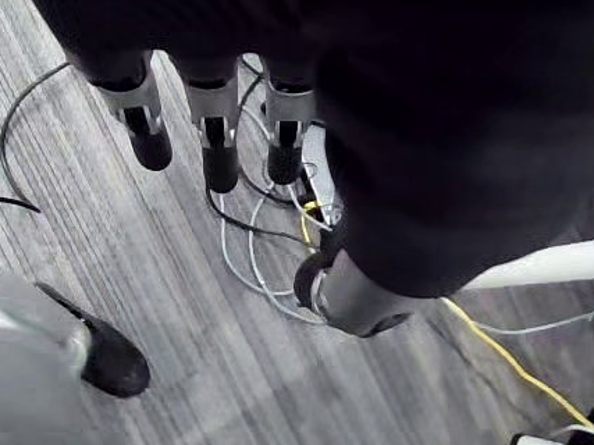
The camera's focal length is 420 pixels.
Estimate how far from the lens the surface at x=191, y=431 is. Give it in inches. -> 22.7 in, roughly.
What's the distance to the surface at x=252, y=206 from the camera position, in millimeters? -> I'd estimate 708 mm.
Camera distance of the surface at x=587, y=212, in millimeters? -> It's about 1190 mm away.
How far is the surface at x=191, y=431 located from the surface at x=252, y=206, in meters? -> Around 0.360 m, point to point.
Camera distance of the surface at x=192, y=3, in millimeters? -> The camera is 65 mm from the surface at x=192, y=3.
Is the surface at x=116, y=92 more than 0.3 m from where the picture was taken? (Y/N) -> N
